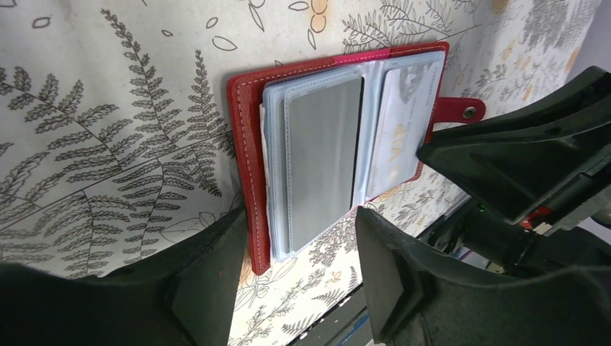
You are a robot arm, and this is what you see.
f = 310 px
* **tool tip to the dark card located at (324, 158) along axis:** 3 cm
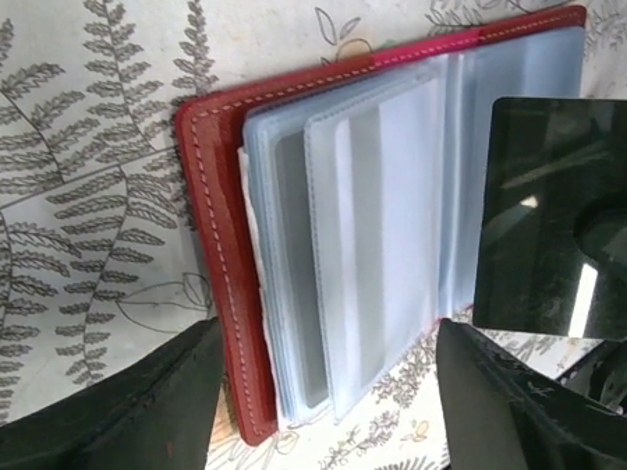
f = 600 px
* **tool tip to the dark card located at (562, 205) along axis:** 5 cm
